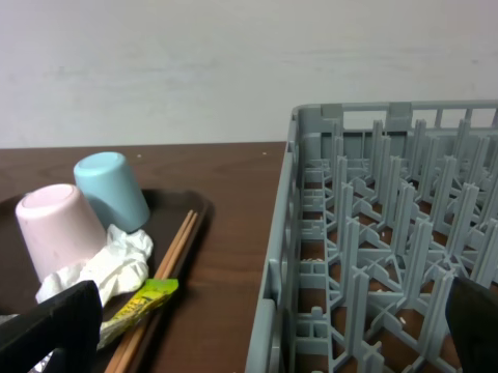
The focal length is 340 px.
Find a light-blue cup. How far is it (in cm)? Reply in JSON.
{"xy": [107, 184], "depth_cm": 37.0}
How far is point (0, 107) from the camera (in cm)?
62.4
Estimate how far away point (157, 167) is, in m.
0.554
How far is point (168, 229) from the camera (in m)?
0.403
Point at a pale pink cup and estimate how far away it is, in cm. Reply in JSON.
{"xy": [63, 232], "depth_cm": 31.0}
